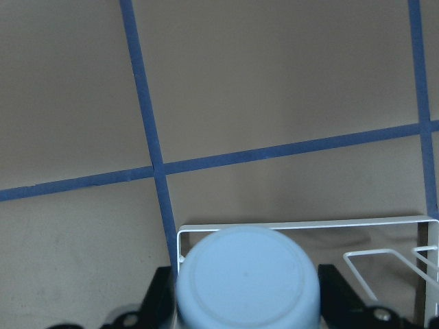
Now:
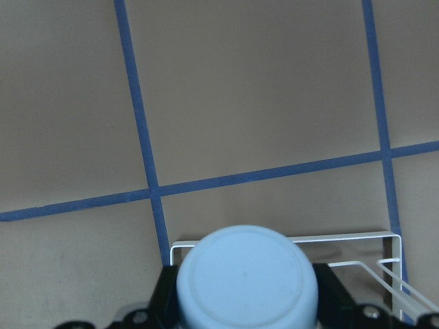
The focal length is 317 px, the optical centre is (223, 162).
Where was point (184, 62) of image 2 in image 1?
[191, 19]
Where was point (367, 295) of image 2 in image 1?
[397, 286]
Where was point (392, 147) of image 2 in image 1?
[432, 119]
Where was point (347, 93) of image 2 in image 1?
[382, 55]
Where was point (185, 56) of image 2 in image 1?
[193, 11]
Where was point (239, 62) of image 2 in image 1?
[255, 18]
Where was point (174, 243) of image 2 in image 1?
[181, 227]
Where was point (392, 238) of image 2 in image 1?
[428, 224]
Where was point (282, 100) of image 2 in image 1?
[305, 63]
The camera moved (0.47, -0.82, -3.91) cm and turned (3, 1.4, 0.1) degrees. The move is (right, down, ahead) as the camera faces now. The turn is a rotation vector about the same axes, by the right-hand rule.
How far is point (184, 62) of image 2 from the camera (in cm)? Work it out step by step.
In image 1: (191, 19)
Lens distortion: small
Corrected for the turn = (191, 19) rotated by (-3, -1.4, -0.1) degrees = (184, 38)
Shift in y = 38 - 62 = -24 px
Pixels from centre = 38 - 162 = -124 px
Depth = (focal length * move down - pixels from centre * move ahead) / shift = (317 * (-0.82) - (-124) * (-3.91)) / (-24) = (-259.94 - 484.84) / (-24) = -744.78 / (-24) = 31.0 cm
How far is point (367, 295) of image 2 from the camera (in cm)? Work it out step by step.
In image 1: (397, 286)
Lens distortion: small
Corrected for the turn = (397, 286) rotated by (-3, -1.4, -0.1) degrees = (391, 303)
Shift in x = 391 - 367 = 24 px
Pixels from centre = 391 - 223 = 168 px
Depth = (focal length * move right - pixels from centre * move ahead) / shift = (317 * 0.47 - 168 * (-3.91)) / 24 = (148.99 - (-656.88)) / 24 = 805.87 / 24 = 33.6 cm
